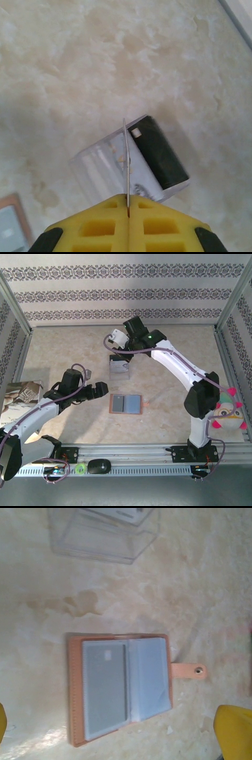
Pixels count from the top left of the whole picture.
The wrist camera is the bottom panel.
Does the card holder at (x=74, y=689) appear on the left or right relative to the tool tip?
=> left
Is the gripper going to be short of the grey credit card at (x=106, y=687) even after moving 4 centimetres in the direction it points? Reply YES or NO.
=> YES.
